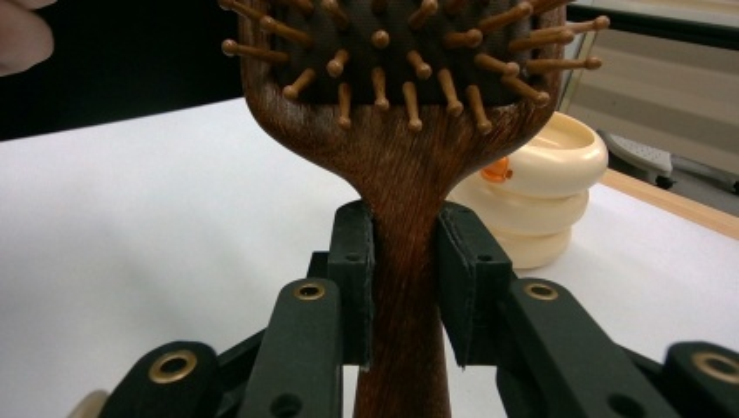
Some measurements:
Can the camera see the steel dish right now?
No

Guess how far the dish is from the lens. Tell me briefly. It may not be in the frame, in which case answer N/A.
The camera is 240 mm from the dish.

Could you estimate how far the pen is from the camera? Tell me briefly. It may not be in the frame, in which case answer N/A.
N/A

